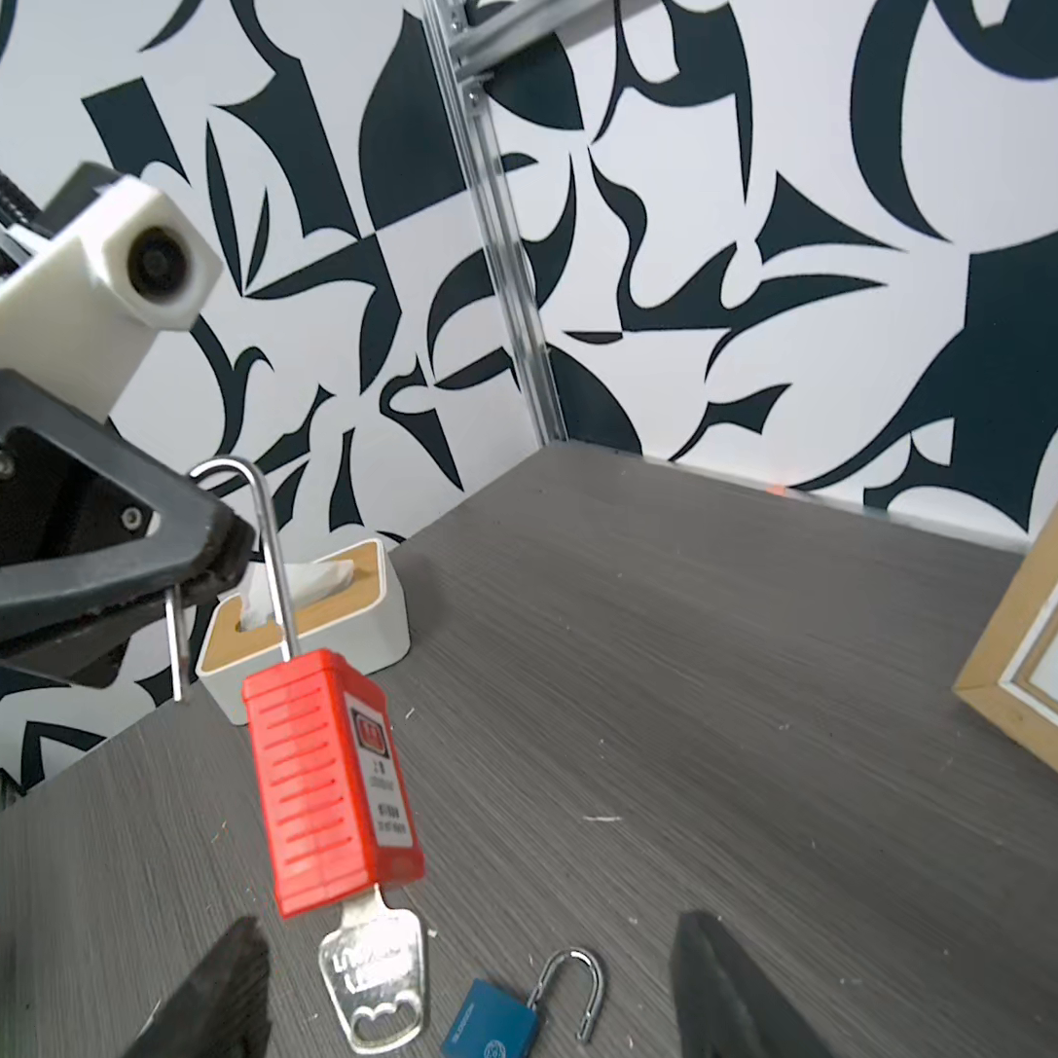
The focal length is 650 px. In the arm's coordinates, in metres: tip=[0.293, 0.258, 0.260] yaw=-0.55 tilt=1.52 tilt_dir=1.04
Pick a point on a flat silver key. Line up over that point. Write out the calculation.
Flat silver key: at (378, 979)
Spot straight below the gripper: below the image
Offset right in the image ≈ -0.024 m
Offset up in the image ≈ 0.013 m
Image right, in the arm's axes = (cos(yaw), sin(yaw)) = (cos(-0.55), sin(-0.55)) = (0.853, -0.523)
Image up, in the arm's axes = (-sin(yaw), cos(yaw)) = (0.523, 0.853)
Move = offset right * image right + offset up * image up = -0.024 * (0.853, -0.523) + 0.013 * (0.523, 0.853) = (-0.014, 0.024) m
Target = tip + move = (0.293, 0.258) + (-0.014, 0.024) = (0.279, 0.282) m
Length of the move = sqrt((-0.014)^2 + 0.024^2) = 0.028 m
Lined up to begin with (within 0.02 m)? 0.028 >= 0.02, so no
